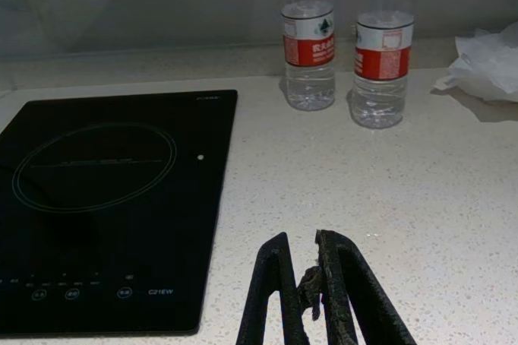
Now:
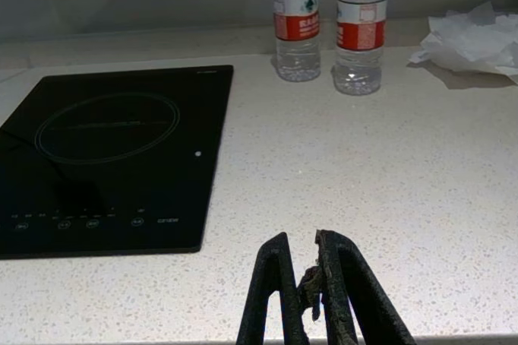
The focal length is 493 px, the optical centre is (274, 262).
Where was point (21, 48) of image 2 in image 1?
[4, 68]
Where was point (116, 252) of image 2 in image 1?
[99, 333]
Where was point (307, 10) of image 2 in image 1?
[322, 33]
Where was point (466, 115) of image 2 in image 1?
[503, 155]
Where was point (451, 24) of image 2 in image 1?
[480, 46]
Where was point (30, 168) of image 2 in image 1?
[5, 217]
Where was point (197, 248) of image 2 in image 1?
[194, 330]
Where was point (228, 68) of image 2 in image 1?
[232, 93]
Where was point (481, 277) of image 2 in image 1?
out of view
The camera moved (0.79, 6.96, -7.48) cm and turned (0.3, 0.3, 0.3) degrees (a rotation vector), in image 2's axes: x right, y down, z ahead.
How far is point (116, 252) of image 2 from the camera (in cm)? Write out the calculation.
Same point in image 1: (99, 333)
Lens distortion: small
Corrected for the turn = (99, 333) rotated by (-0.3, -0.3, -0.3) degrees = (96, 337)
Parallax in y = 337 - 252 = 85 px
Pixels from centre = 337 - 262 = 75 px
Depth = (focal length * move down - pixels from centre * move ahead) / parallax = (493 * 6.96 - 75 * (-7.48)) / 85 = (3431.28 - (-561)) / 85 = 3992.28 / 85 = 47.0 cm
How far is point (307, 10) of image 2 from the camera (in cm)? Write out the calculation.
Same point in image 1: (322, 33)
Lens distortion: small
Corrected for the turn = (322, 33) rotated by (-0.3, -0.3, -0.3) degrees = (318, 36)
Parallax in y = 36 - 10 = 26 px
Pixels from centre = 36 - 262 = -226 px
Depth = (focal length * move down - pixels from centre * move ahead) / parallax = (493 * 6.96 - (-226) * (-7.48)) / 26 = (3431.28 - 1690.48) / 26 = 1740.8 / 26 = 67.0 cm
